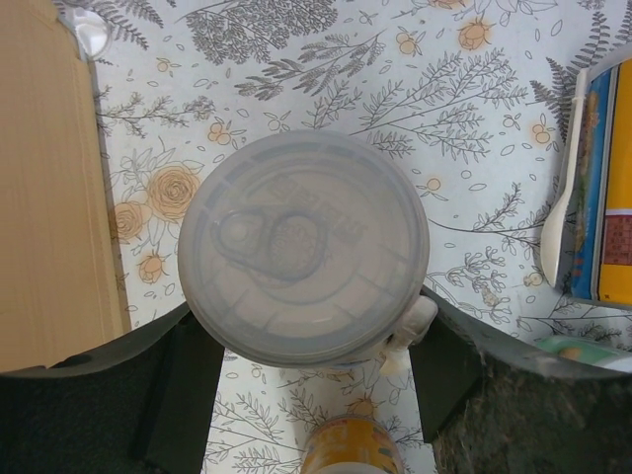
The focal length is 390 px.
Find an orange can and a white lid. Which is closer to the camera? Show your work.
Orange can: pixel (350, 443), depth ≈ 20.9 cm
White lid: pixel (303, 244), depth ≈ 10.2 cm
Comparison: 10.2 < 20.9
Closer to the camera: white lid
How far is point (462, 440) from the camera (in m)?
0.09
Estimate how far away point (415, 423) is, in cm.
24.9
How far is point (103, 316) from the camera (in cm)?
24.1
